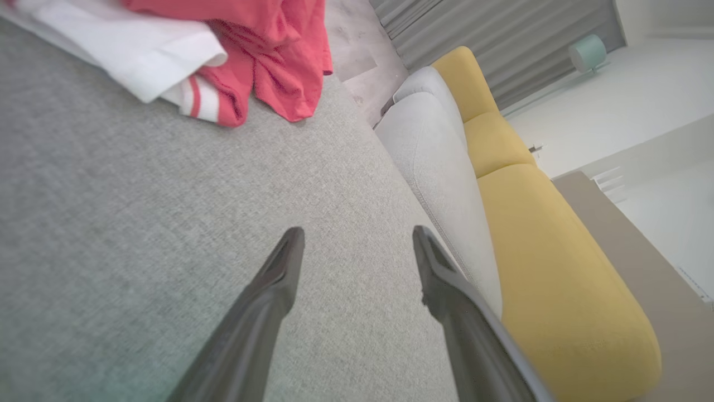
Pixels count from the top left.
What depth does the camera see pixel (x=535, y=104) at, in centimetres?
284.8
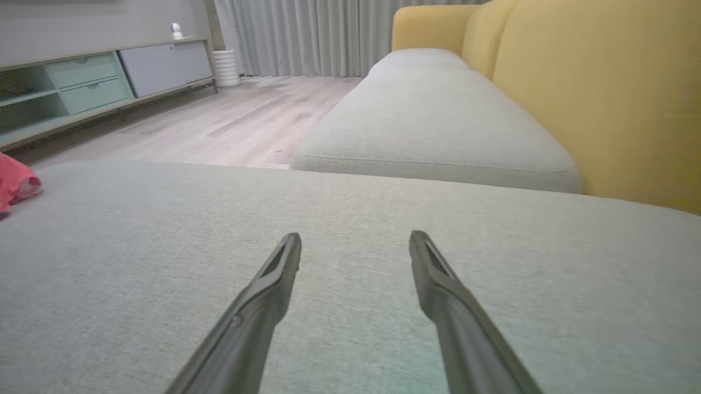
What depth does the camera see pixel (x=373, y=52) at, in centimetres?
316.0
